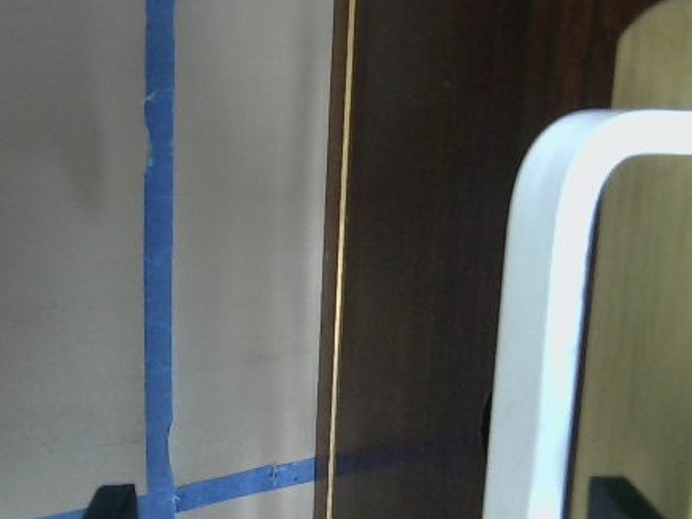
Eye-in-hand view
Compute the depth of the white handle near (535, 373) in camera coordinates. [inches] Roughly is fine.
5 inches.
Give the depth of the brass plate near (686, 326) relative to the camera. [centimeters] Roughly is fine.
14 centimeters.
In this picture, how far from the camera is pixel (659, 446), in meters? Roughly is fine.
0.14 meters.
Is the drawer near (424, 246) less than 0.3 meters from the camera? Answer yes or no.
Yes.
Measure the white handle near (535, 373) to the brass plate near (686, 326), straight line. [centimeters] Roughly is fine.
3 centimeters.
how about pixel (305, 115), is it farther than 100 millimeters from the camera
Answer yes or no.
Yes.
